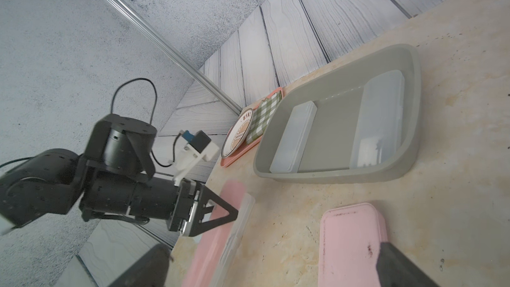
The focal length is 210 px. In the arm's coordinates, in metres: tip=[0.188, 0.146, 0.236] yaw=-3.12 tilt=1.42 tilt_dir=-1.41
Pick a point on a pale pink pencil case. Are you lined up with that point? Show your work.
Pale pink pencil case: at (352, 226)
Spot straight below the gripper: below the image
Gap right in the image ≈ -0.042 m
Gap up in the image ≈ 0.104 m
Image right, in the arm's axes = (cos(yaw), sin(yaw)) = (cos(-3.12), sin(-3.12)) = (-1.000, -0.022)
Image up, in the arm's axes = (-sin(yaw), cos(yaw)) = (0.022, -1.000)
Move = gap right × image right + gap up × image up = -0.042 × (-1.000, -0.022) + 0.104 × (0.022, -1.000) = (0.044, -0.103) m
New position = tip + move = (0.188, 0.146) + (0.044, -0.103) = (0.232, 0.043) m
Distance to move = √(0.044² + (-0.103)²) = 0.112 m
Lined up (within 0.02 m)? 0.112 ≥ 0.02, so no
